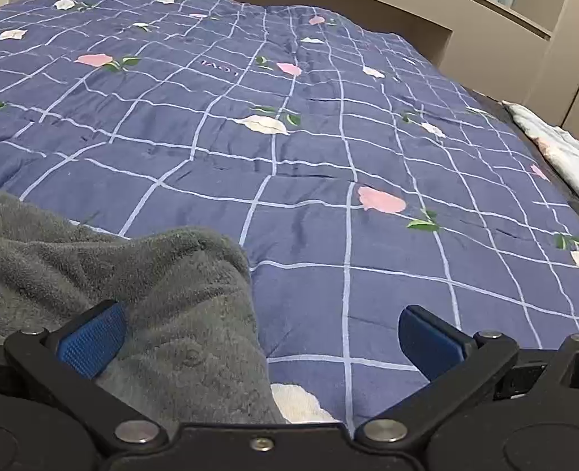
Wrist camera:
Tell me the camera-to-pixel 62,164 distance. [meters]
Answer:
approximately 0.255 metres
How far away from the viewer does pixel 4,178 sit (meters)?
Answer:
approximately 0.224 metres
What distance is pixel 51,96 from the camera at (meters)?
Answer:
approximately 0.325 metres
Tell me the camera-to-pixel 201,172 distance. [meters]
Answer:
approximately 0.305 metres
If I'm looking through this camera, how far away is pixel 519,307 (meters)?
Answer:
approximately 0.260 metres
